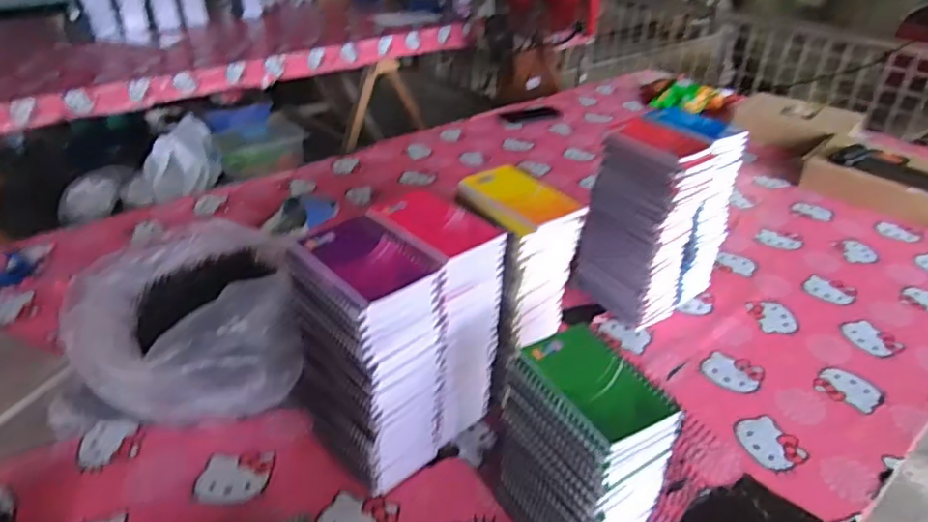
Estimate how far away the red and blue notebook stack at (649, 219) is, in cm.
94.2
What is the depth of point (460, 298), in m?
0.656
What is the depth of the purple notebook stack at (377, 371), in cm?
66.4
